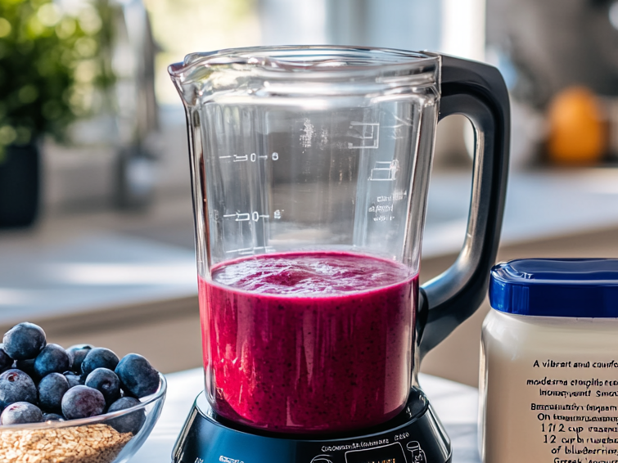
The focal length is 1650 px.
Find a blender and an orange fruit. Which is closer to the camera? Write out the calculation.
Blender: pixel (327, 267), depth ≈ 79.1 cm
Orange fruit: pixel (575, 128), depth ≈ 204.5 cm
Comparison: 79.1 < 204.5
Answer: blender
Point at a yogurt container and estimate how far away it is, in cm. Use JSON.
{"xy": [580, 375], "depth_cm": 76.1}
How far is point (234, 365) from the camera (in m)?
0.776
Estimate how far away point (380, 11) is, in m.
2.055
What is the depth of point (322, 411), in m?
0.763
